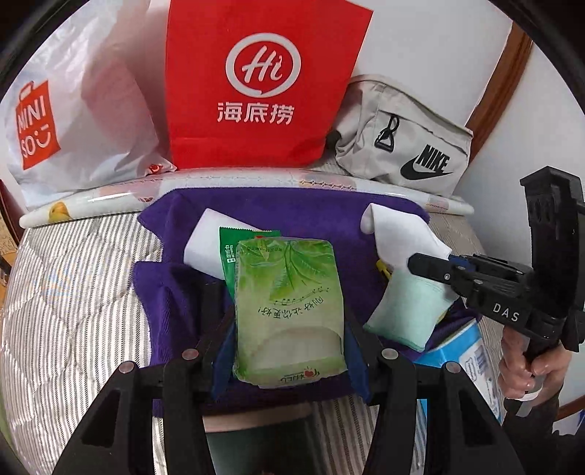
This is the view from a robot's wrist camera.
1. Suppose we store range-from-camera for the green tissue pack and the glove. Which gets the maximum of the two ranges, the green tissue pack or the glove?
the glove
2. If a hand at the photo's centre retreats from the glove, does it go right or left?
left
